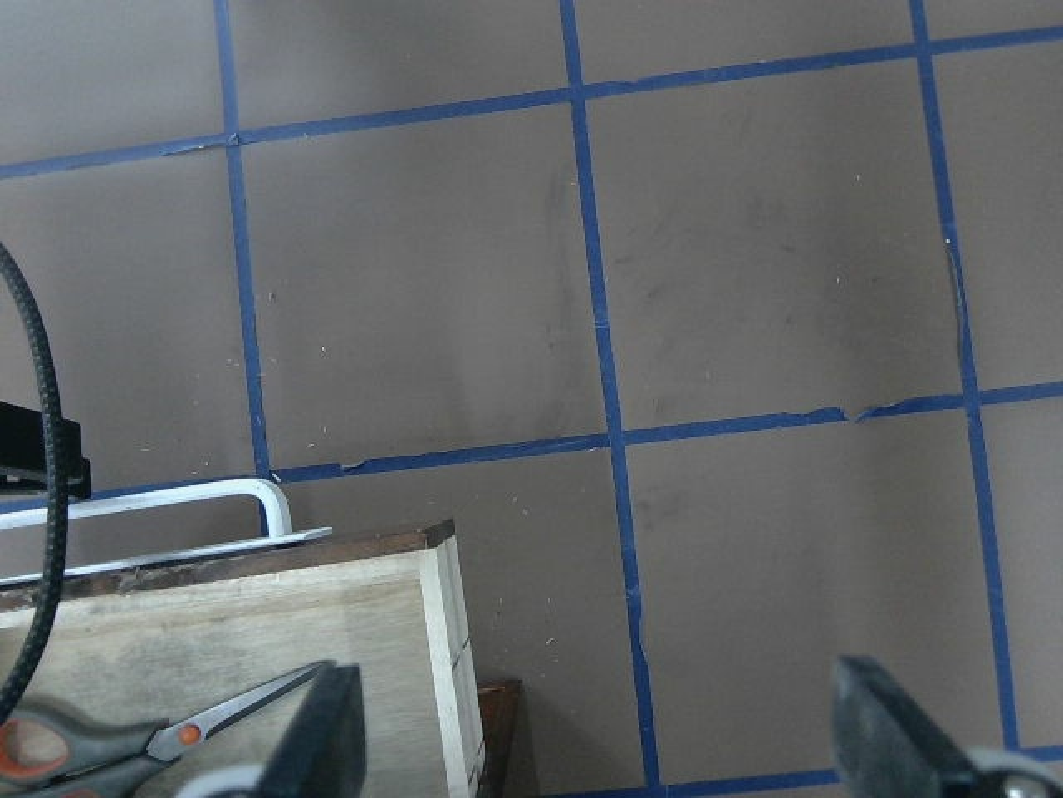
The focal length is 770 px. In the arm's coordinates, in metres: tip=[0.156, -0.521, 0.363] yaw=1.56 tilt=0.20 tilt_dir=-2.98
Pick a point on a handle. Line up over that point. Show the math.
Handle: pixel (90, 743)
Where the gripper would land: (578, 534)
Offset right in the picture ≈ -0.257 m
Offset up in the picture ≈ -0.095 m
Picture right, in the arm's axes = (cos(yaw), sin(yaw)) = (cos(1.56), sin(1.56)) = (0.011, 1.000)
Picture up, in the arm's axes = (-sin(yaw), cos(yaw)) = (-1.000, 0.011)
Move = offset right × picture right + offset up × picture up = -0.257 × (0.011, 1.000) + (-0.095) × (-1.000, 0.011) = (0.092, -0.258) m
New position = tip + move = (0.156, -0.521) + (0.092, -0.258) = (0.248, -0.779) m
Distance to move = √(0.092² + (-0.258)²) = 0.274 m
Lined up to begin with (within 0.02 m)? 0.274 ≥ 0.02, so no
